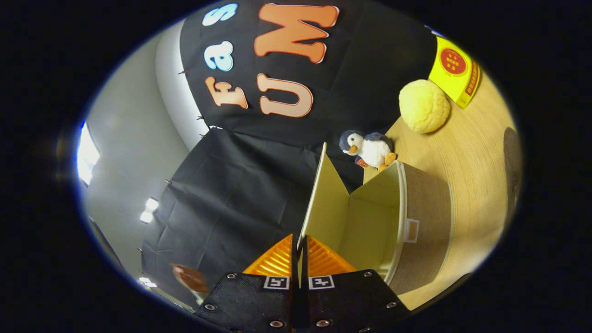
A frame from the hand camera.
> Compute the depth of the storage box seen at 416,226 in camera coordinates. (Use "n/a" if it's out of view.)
roughly 14.4 cm
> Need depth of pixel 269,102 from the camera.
roughly 80.9 cm
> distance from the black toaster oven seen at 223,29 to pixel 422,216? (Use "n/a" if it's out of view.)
n/a
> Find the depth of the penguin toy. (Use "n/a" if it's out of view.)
roughly 50.1 cm
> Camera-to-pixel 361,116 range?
roughly 69.5 cm
